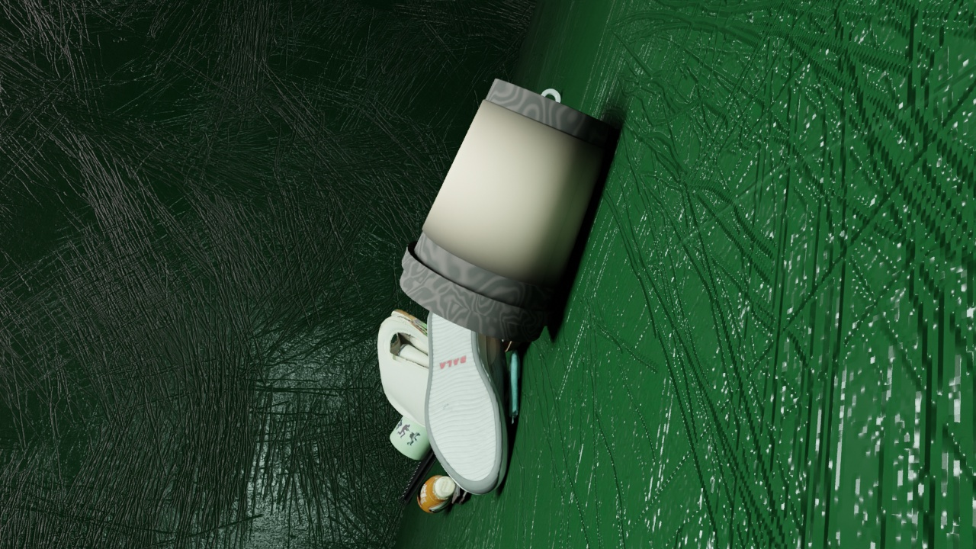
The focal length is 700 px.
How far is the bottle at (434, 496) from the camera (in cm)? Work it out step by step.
Edge pixels: (418, 493), (454, 493)
True span ≈ 6.2 cm
Span in pixels = 454 - 418 = 36 px
Distance = focal length × true span / span in pixels = 700 × 6.2 / 36 = 120.6 cm
